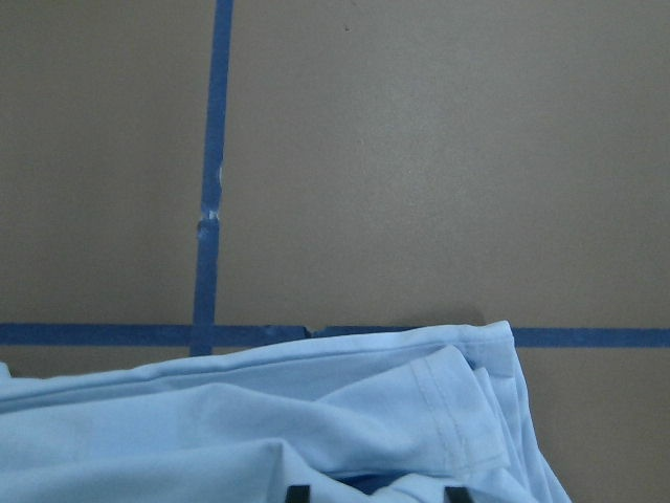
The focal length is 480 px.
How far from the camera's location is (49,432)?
0.18m

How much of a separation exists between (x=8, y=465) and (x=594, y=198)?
301mm

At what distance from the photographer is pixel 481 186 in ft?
0.88

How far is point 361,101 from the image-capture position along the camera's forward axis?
278mm

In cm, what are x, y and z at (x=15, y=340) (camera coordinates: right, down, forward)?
(-14.2, 4.0, 21.3)

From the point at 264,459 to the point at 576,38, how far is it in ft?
1.02

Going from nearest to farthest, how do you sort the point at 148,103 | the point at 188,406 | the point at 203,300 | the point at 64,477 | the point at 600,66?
the point at 64,477
the point at 188,406
the point at 203,300
the point at 148,103
the point at 600,66

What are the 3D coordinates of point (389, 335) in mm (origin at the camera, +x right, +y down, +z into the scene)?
(25, 39, 221)

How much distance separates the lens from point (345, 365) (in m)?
0.21

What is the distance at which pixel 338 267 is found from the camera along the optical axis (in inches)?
9.56

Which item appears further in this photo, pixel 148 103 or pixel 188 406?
pixel 148 103

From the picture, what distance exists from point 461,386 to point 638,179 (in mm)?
175

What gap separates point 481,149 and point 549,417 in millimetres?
146

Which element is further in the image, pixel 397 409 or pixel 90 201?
pixel 90 201

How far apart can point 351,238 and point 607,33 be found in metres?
0.23

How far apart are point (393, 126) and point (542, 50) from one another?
0.385 feet

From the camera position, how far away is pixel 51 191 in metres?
0.24

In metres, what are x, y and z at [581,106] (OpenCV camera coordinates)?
(0.149, -0.087, 0.295)

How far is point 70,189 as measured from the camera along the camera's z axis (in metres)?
0.24

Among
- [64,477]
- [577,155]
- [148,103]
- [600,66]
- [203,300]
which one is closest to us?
[64,477]

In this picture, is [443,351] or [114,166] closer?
[443,351]

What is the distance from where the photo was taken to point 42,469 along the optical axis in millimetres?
171

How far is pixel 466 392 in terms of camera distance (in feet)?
0.67
